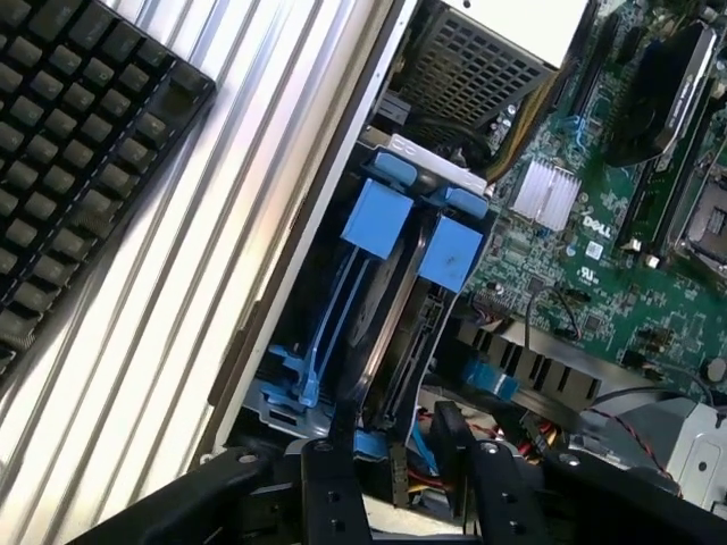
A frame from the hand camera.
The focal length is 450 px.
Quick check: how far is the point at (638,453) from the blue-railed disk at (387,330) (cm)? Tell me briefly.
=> That's roughly 22.2 cm.
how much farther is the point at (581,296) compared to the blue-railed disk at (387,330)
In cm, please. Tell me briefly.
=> by 15.3 cm
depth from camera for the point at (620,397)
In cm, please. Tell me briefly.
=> It's 35.2 cm away.
